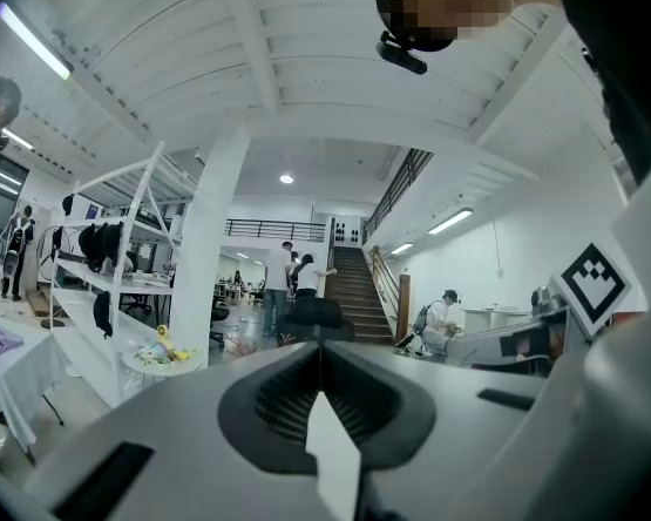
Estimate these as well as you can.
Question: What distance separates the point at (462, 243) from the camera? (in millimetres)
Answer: 2968 mm

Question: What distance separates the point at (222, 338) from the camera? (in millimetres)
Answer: 1910 mm

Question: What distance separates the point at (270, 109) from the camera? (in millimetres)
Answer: 1223 mm

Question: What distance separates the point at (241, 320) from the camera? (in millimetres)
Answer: 3246 mm

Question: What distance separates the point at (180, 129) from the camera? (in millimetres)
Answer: 1359 mm

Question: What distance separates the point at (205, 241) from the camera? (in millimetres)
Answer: 1154 mm

